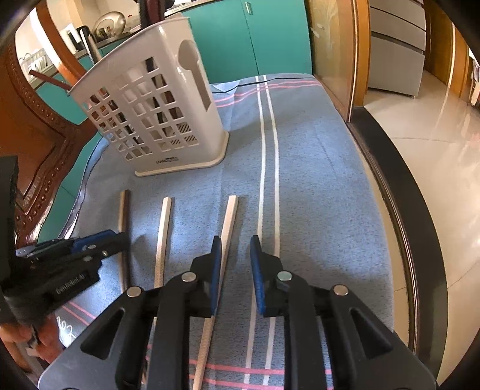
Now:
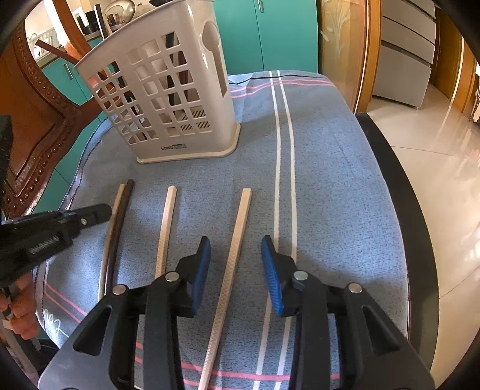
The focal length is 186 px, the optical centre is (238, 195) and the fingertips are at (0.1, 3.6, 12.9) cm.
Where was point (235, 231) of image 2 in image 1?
[222, 236]
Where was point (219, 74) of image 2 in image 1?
[201, 90]
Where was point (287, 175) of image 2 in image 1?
[271, 180]
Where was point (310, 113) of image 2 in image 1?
[294, 117]
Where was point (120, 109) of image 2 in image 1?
[115, 129]
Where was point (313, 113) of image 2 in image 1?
[297, 116]
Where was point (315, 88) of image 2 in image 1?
[300, 90]
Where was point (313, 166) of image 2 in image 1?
[296, 169]
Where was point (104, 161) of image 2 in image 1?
[105, 176]
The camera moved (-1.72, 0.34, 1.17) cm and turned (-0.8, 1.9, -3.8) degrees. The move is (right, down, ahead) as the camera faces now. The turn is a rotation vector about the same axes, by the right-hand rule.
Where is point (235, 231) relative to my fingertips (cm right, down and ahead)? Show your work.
In image 1: (222, 236)
Lens distortion: small
Corrected for the turn = (222, 236) rotated by (0.8, -1.9, 3.8) degrees = (213, 232)
Parallax in x = 213 - 235 = -22 px
Pixels from centre = 213 - 238 = -25 px
Depth = (focal length × move right - pixels from centre × move ahead) / parallax = (186 × (-1.72) - (-25) × 1.17) / (-22) = (-319.92 - (-29.25)) / (-22) = -290.67 / (-22) = 13.2 cm
Right of the camera = (x - centre x) × depth / focal length = (235 - 238) × 13.2 / 186 = -0.2 cm
Down from the camera = (y - centre y) × depth / focal length = (231 - 195) × 13.2 / 186 = 2.6 cm
Offset = (right, down, depth) - fingertips = (-0.2, 2.6, 13.2) - (0.1, 3.6, 12.9) = (-0.3, -1.0, 0.3) cm
Between the fingers? maybe
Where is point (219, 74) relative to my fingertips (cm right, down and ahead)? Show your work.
In image 1: (201, 90)
Lens distortion: too large to triangulate
Depth by eye ≈ 15.0 cm
Right of the camera ≈ -1.7 cm
Down from the camera ≈ -11.5 cm
Offset = (right, down, depth) - fingertips = (-1.7, -11.5, 15.0) - (0.1, 3.6, 12.9) = (-1.8, -15.1, 2.1) cm
Between the fingers? no
